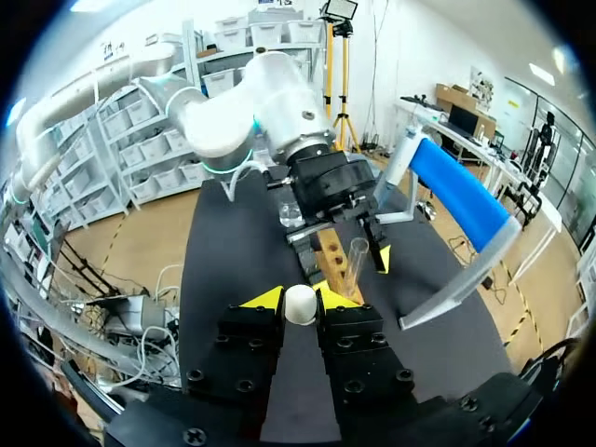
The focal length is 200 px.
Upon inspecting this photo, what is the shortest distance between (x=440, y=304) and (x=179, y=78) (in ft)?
2.356

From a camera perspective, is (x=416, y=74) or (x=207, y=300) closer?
(x=207, y=300)

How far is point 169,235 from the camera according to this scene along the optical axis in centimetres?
153.9

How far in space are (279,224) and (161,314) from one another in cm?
102.4

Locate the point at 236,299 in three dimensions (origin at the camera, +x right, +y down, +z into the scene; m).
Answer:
(-0.135, 0.170, 0.366)

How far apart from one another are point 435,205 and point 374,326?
2106 mm

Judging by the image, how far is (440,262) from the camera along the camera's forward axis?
0.393 m

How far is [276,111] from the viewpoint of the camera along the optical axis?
8.87 inches

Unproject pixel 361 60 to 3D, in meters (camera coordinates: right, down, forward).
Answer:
(0.741, -1.920, 1.766)

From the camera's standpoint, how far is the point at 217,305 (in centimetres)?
35.4

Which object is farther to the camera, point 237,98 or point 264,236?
point 264,236

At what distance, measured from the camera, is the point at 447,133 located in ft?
4.499

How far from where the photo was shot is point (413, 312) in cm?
28.1

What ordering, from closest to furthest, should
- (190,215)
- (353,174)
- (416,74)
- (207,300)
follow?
(353,174) → (207,300) → (190,215) → (416,74)

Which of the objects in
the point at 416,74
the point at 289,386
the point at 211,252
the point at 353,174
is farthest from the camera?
the point at 416,74

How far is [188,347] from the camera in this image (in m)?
0.279

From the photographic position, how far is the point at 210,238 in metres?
0.489

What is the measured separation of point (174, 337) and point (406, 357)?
1.123 meters

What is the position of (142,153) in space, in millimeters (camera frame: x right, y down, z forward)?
(-1682, -675, 1483)

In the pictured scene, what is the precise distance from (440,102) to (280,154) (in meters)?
3.476

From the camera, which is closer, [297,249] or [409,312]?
[297,249]

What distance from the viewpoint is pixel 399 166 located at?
33.3 centimetres

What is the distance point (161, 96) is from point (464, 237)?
2.162m
